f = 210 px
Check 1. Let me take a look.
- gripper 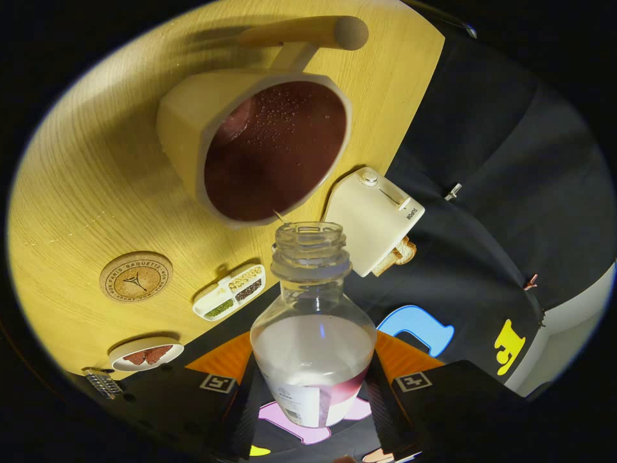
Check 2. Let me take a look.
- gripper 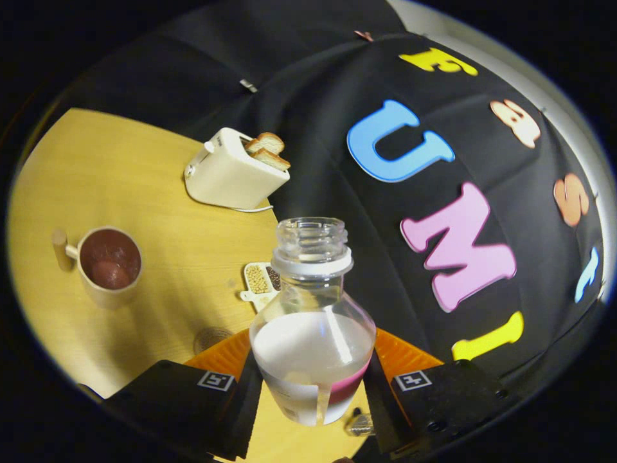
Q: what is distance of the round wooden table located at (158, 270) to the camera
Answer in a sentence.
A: From where the picture was taken, the round wooden table located at (158, 270) is about 0.260 m away.
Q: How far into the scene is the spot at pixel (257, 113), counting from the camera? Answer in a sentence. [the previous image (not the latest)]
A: The estimated depth of the spot at pixel (257, 113) from the camera is 0.121 m.
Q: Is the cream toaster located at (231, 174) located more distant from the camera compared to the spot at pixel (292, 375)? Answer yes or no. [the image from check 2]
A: Yes
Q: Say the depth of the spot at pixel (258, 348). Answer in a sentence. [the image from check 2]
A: The spot at pixel (258, 348) appears at a camera distance of 0.086 m.
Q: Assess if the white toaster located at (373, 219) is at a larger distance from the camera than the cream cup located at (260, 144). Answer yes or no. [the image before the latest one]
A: Yes
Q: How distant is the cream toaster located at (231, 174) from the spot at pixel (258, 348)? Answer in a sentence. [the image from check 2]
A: The cream toaster located at (231, 174) lies at a distance from the spot at pixel (258, 348) of about 0.372 m.
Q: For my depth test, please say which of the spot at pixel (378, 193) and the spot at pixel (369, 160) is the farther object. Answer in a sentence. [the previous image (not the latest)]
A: Comparing the spot at pixel (369, 160) and the spot at pixel (378, 193), the more distant object is the spot at pixel (369, 160).
